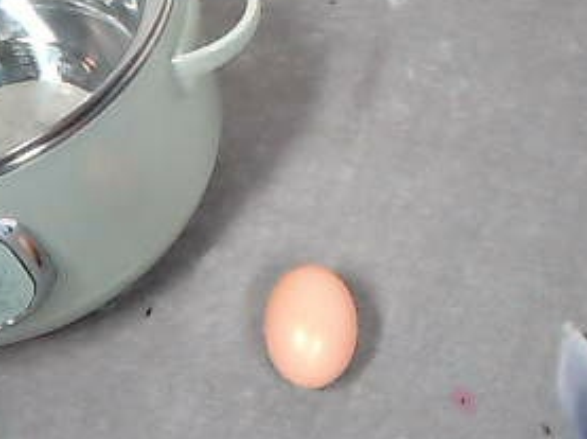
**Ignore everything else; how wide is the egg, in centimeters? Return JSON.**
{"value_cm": 4.1}

